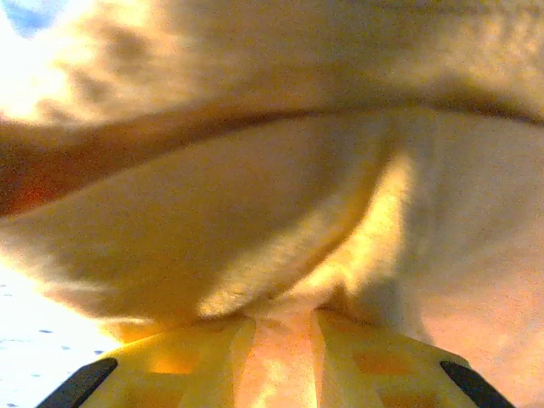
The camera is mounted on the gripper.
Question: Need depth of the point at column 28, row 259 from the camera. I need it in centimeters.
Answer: 6.8 cm.

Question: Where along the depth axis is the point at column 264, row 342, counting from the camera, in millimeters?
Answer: 96 mm.

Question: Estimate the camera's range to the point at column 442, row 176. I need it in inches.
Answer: 2.9 in.

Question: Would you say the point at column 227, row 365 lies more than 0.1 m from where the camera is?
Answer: No.

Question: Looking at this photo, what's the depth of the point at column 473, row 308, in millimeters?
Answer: 99 mm.

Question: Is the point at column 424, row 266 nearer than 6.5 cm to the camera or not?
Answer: No.

